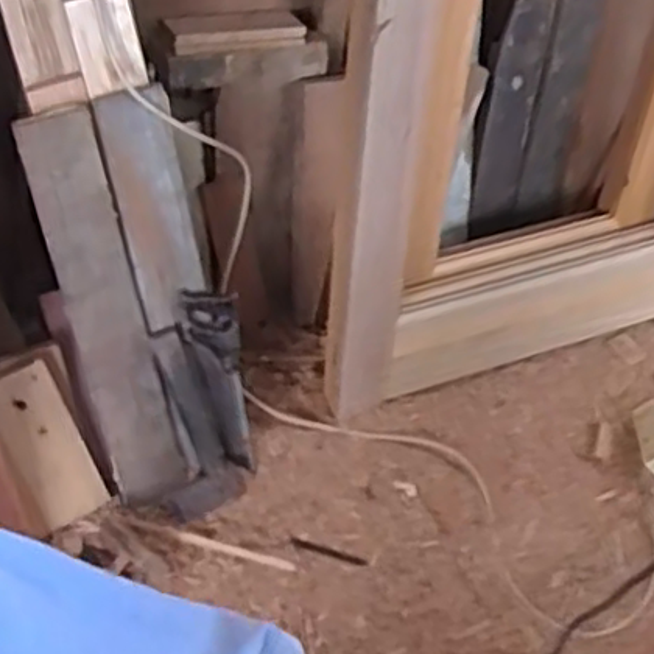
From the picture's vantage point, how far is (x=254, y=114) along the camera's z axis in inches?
64.70

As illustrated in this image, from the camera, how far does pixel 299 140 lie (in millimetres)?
1607

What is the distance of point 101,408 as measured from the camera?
140.2 centimetres

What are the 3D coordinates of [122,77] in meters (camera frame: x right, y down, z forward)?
(-0.303, -0.370, 1.298)

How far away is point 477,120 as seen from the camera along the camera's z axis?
1761mm

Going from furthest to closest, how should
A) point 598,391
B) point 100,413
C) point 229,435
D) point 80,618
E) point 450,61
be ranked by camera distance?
point 598,391, point 229,435, point 100,413, point 450,61, point 80,618

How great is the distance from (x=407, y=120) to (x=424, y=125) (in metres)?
0.061

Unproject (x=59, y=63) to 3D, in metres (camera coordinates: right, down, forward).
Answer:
(-0.389, -0.384, 1.271)

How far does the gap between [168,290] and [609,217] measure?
2.818 feet

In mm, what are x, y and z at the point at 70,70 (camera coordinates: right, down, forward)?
(-377, -376, 1284)

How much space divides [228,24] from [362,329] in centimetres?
59.3

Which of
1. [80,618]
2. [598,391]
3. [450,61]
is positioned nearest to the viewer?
[80,618]

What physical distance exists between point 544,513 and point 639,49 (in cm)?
84.3

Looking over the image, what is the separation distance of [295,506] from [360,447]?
0.152m

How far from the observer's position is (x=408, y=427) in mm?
1648

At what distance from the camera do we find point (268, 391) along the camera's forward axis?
1.690 meters

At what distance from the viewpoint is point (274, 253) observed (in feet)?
5.611

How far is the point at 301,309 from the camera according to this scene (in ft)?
5.723

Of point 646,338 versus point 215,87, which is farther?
point 646,338

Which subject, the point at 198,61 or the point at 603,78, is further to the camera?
the point at 603,78

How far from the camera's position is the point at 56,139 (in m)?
1.249

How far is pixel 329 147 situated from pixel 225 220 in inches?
9.34
